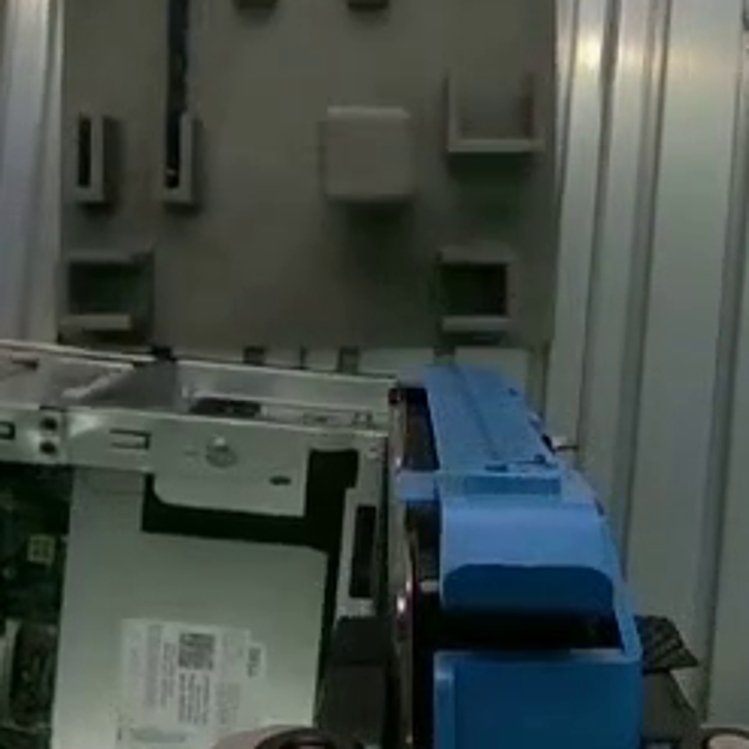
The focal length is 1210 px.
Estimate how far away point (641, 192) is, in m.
0.52
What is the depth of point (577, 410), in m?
0.51
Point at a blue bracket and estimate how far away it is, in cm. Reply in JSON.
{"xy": [535, 726], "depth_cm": 12.2}
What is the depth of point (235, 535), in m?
0.34
